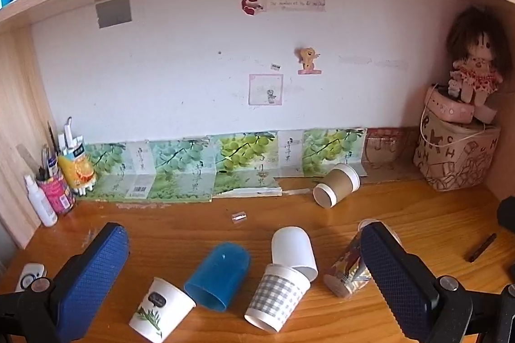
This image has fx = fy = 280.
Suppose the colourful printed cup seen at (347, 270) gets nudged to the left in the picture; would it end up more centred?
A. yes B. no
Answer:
A.
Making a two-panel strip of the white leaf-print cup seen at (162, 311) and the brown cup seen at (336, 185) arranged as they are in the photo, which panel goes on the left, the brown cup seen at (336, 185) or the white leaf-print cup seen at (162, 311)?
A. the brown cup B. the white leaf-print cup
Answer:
B.
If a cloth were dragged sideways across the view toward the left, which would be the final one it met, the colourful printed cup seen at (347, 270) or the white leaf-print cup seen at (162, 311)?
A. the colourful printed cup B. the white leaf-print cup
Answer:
B.
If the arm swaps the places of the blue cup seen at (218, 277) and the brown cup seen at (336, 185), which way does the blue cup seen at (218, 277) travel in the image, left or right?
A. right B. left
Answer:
A.
